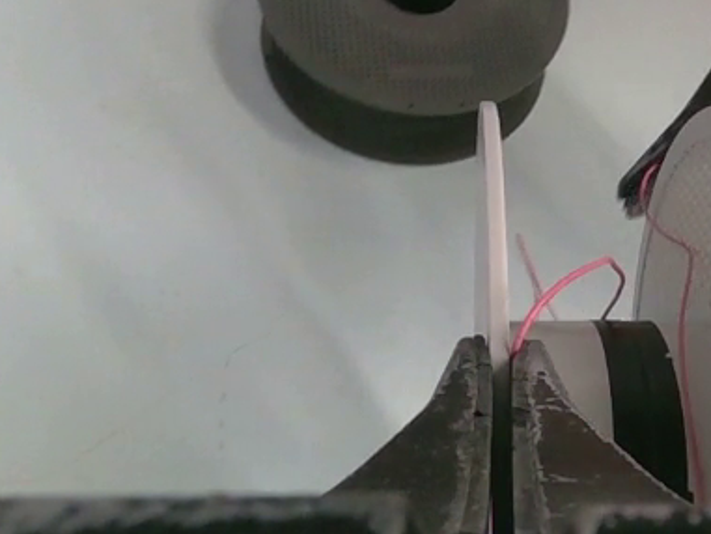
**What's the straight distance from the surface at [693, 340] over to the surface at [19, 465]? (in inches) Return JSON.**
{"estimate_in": 15.0}

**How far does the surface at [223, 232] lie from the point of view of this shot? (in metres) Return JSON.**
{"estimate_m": 0.510}

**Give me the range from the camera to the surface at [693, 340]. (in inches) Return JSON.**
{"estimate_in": 7.2}

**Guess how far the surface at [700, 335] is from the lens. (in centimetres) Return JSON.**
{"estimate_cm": 17.8}

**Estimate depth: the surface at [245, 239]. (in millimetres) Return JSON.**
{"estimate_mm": 508}

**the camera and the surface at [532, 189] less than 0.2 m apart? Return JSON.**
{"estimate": false}

